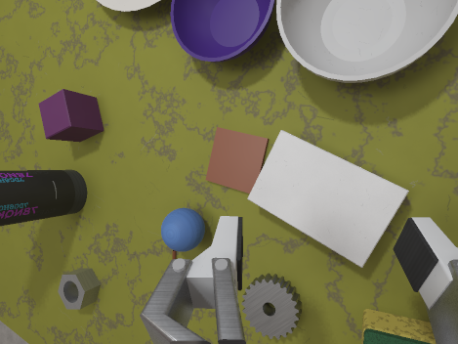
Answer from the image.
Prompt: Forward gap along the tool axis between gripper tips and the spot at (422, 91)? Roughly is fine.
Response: The spot at (422, 91): 109 mm.

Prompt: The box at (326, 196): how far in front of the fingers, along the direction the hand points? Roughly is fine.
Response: Looks like 64 mm.

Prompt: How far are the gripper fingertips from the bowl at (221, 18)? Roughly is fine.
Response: roughly 217 mm

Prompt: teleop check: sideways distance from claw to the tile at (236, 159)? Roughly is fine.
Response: 45 mm left, roughly.

